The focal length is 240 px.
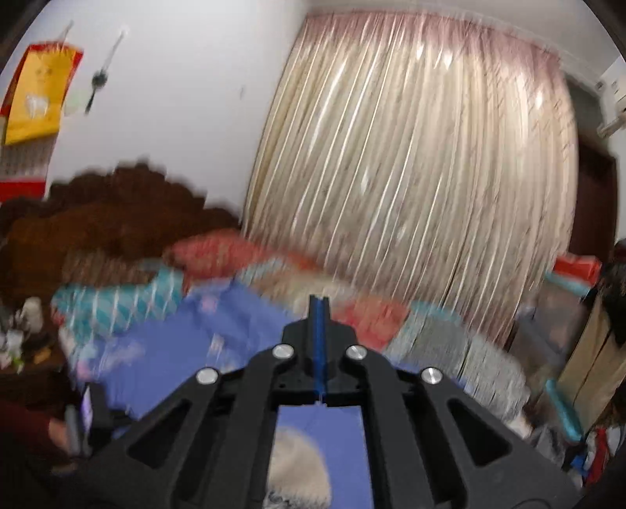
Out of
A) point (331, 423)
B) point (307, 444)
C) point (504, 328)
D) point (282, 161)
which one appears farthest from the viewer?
point (282, 161)

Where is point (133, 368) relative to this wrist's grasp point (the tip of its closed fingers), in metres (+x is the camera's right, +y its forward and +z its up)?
(-0.567, 0.391, -0.332)

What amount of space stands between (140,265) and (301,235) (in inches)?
40.44

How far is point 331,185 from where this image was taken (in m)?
1.513

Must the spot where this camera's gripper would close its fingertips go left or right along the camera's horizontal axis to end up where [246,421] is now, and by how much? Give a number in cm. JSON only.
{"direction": "left", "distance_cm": 2.0}

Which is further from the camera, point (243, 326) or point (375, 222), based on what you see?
point (375, 222)

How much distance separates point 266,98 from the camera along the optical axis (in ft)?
5.022

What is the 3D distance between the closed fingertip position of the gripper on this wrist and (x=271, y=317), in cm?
81.4

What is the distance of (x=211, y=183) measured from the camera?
1.385 m

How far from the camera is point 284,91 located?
1556mm

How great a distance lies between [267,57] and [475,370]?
85.64 inches

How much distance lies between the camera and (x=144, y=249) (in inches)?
40.65

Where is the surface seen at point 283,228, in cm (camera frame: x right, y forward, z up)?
(-23.1, 167.9, 14.7)

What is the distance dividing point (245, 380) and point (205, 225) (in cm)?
152.9

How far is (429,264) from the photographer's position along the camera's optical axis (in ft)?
4.351

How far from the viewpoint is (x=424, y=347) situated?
0.778m

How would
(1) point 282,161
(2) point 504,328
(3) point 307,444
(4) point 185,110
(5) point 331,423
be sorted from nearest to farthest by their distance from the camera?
(3) point 307,444, (5) point 331,423, (4) point 185,110, (2) point 504,328, (1) point 282,161

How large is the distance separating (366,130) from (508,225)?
1.058m

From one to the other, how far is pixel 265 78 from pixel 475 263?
6.190ft

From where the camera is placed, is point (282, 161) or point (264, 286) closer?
point (264, 286)

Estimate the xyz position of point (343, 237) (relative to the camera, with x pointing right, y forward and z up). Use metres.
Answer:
(0.172, 1.507, 0.075)

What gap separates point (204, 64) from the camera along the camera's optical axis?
954 millimetres

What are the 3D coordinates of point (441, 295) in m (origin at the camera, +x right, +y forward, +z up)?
(0.762, 1.314, -0.281)

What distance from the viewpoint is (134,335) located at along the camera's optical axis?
25.97 inches

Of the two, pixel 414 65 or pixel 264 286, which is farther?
pixel 414 65

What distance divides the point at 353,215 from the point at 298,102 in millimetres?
932

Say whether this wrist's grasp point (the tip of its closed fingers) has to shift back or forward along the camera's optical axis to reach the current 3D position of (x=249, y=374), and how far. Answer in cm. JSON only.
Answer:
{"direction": "back", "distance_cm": 6.0}
